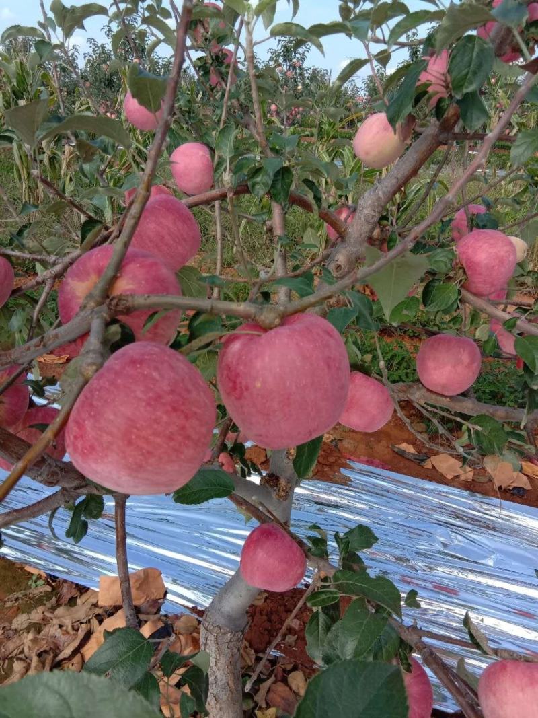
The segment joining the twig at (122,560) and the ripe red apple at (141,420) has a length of 15.0 inches.
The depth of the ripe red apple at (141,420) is 15.3 inches.
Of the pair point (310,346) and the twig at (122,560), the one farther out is the twig at (122,560).
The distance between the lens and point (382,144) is 29.4 inches.
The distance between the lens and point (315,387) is 17.0 inches.
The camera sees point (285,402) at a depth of 16.9 inches.
